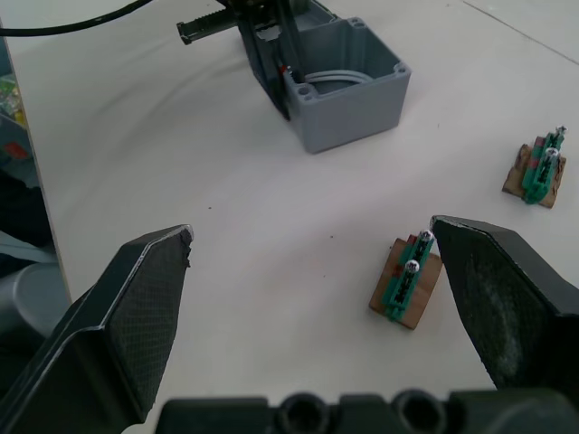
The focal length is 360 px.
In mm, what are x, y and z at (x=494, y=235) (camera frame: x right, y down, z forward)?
(45, 4, 77)

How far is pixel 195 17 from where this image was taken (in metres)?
0.348

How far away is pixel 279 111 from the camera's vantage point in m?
0.265

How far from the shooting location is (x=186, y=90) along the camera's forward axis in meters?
0.292

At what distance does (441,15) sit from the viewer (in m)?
0.308

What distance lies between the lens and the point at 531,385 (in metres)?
0.064

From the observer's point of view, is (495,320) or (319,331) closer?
(495,320)

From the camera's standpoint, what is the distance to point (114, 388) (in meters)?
0.064

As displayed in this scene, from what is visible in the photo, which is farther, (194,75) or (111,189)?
(194,75)

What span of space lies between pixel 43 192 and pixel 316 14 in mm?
265

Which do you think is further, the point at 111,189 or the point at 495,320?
the point at 111,189

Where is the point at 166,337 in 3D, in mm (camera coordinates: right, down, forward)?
(-28, 28, 81)

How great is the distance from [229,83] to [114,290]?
25.6 cm

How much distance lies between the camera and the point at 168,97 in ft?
0.954

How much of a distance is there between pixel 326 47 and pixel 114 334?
248mm

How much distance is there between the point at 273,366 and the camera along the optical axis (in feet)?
0.565

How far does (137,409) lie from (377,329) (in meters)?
0.132
